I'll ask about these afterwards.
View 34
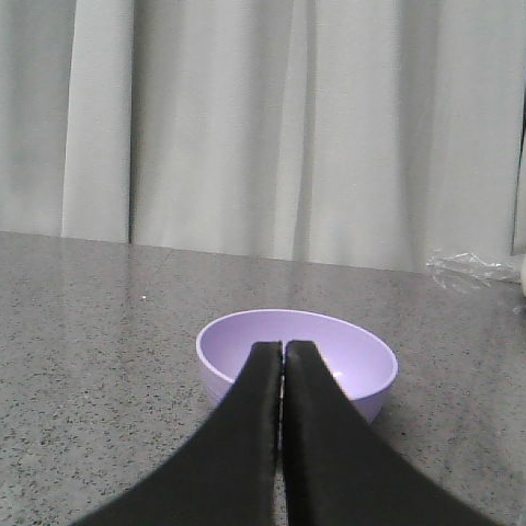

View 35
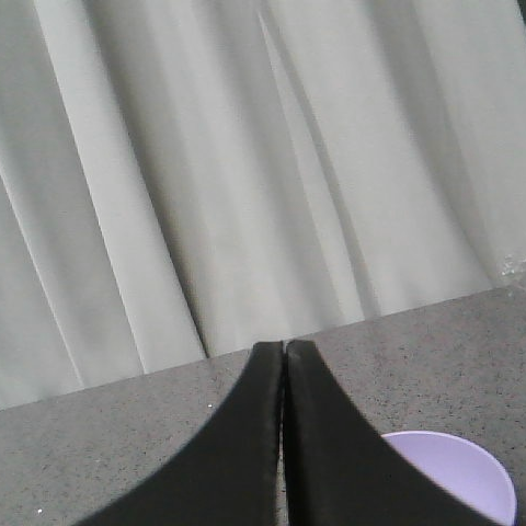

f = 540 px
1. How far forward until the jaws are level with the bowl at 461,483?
I'd say 192 millimetres.
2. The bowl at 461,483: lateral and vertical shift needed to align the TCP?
Shift it 125 millimetres to the right and 220 millimetres down.
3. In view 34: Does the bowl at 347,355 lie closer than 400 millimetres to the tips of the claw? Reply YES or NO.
YES
